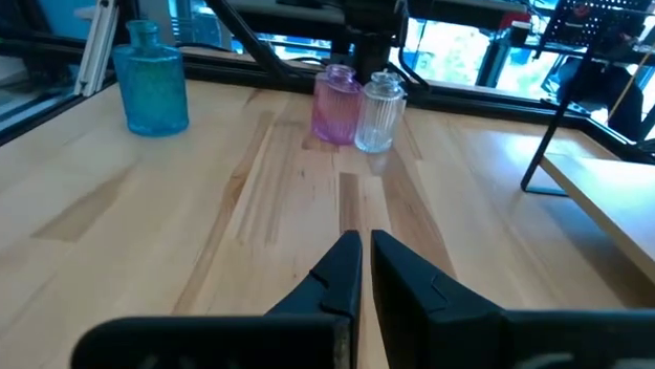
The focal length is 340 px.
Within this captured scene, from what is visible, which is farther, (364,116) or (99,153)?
(364,116)

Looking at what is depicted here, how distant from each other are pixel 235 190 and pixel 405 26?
34.6 centimetres

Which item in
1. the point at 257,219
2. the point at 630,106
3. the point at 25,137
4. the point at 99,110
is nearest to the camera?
the point at 257,219

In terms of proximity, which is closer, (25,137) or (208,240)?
(208,240)

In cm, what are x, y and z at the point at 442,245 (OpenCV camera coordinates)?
(9.5, 5.0, 27.7)

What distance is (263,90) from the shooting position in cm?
53.0

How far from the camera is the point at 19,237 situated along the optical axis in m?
0.235

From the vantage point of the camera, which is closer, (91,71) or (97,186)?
(97,186)

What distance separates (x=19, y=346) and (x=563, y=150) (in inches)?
23.29

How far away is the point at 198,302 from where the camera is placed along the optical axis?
0.684ft

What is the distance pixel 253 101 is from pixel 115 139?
0.188 metres

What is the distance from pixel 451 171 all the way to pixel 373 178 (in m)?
0.099

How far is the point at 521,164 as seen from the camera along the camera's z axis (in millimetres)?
421

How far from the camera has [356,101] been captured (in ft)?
1.265

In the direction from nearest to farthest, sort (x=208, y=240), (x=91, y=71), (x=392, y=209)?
(x=208, y=240) → (x=392, y=209) → (x=91, y=71)

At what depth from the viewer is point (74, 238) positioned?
239 millimetres

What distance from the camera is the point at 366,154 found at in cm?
39.4

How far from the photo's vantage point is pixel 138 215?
26.6 centimetres

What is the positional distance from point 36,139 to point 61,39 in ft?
0.985

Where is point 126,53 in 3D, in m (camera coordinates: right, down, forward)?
(-0.195, -0.126, 0.332)

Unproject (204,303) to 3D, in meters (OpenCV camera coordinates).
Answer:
(-0.075, 0.072, 0.208)

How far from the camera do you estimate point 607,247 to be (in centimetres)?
29.9

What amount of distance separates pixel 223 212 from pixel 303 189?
77 millimetres
